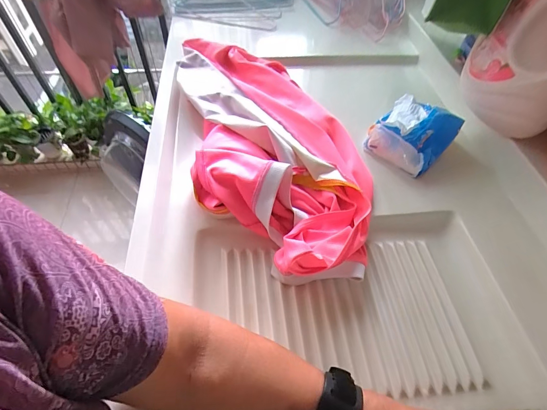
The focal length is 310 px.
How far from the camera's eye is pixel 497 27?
0.44 meters

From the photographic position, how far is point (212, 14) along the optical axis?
832mm

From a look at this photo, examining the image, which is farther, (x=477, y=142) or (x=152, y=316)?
(x=477, y=142)

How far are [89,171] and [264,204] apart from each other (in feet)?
5.31

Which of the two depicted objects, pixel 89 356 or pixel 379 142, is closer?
pixel 89 356

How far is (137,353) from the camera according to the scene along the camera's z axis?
0.21 m

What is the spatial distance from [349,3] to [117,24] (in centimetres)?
98.8

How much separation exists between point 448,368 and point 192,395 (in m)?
0.28

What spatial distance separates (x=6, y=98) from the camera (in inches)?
58.08

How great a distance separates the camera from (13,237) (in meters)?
0.16

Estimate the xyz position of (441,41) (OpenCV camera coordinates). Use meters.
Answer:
(0.376, -0.367, 0.706)

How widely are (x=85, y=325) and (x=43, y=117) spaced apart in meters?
1.79

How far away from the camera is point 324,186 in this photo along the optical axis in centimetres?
43.5

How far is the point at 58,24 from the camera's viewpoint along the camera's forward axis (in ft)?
3.53

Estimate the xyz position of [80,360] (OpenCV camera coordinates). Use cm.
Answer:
(-10.8, 8.7, 17.6)

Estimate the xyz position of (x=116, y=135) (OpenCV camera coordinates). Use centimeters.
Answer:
(-49.1, -21.8, 98.4)

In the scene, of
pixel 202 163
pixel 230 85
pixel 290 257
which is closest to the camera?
pixel 290 257

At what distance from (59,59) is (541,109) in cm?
149.9

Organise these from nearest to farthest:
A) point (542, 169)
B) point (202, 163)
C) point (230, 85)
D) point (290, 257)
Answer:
point (290, 257) → point (202, 163) → point (542, 169) → point (230, 85)

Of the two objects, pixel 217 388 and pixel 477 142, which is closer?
pixel 217 388

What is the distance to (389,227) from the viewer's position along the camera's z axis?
44.0 centimetres

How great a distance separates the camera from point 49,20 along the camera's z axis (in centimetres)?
110.9

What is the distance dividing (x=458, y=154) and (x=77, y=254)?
0.53 metres
